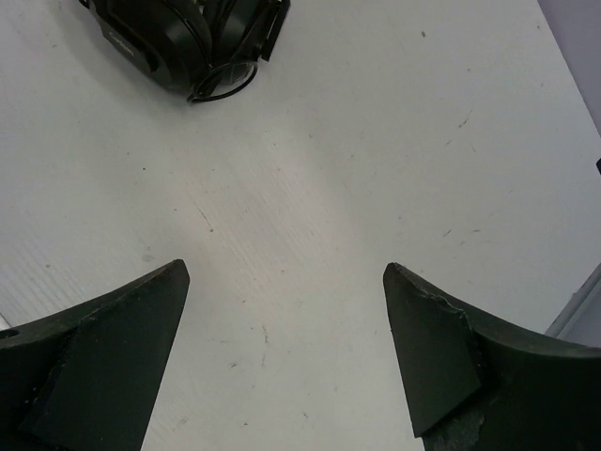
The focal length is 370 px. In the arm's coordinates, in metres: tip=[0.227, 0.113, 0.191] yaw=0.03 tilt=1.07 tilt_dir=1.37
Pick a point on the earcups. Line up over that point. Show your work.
Earcups: at (179, 38)
Where the gripper would land: (213, 276)
Error right in the image: about -0.042 m
Error up in the image: about 0.159 m
Image right, in the arm's axes = (cos(yaw), sin(yaw)) = (cos(0.03), sin(0.03)) = (1.000, 0.030)
Image up, in the arm's axes = (-sin(yaw), cos(yaw)) = (-0.030, 1.000)
Move = error right * image right + error up * image up = -0.042 * (1.000, 0.030) + 0.159 * (-0.030, 1.000) = (-0.047, 0.158) m
New position = tip + move = (0.227, 0.113) + (-0.047, 0.158) = (0.180, 0.271) m
Length of the move = sqrt((-0.047)^2 + 0.158^2) = 0.165 m
Already lined up (within 0.02 m)? 0.165 >= 0.02, so no
